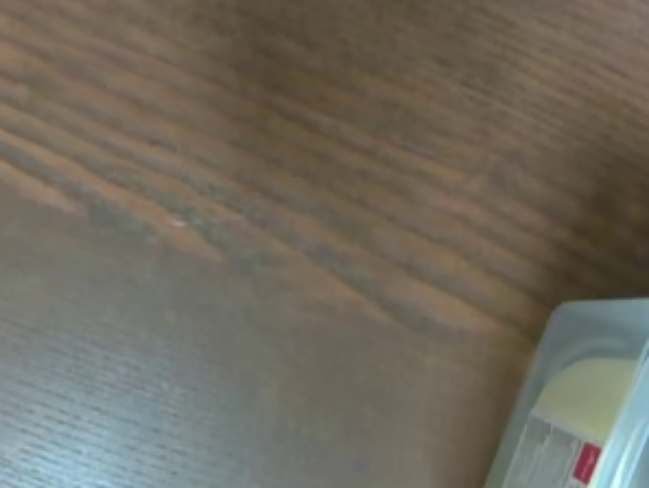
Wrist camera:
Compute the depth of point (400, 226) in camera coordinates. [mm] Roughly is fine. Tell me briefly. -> Estimated at 303 millimetres.
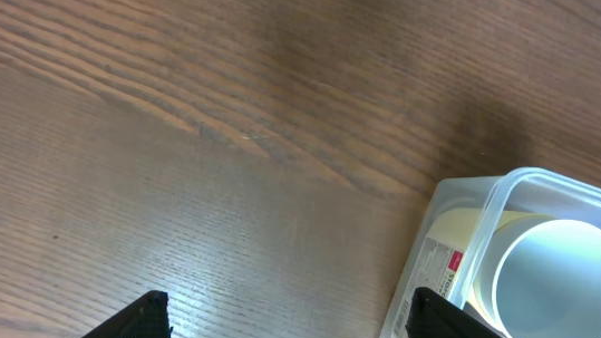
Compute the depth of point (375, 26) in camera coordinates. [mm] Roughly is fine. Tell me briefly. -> Estimated at 298 millimetres.
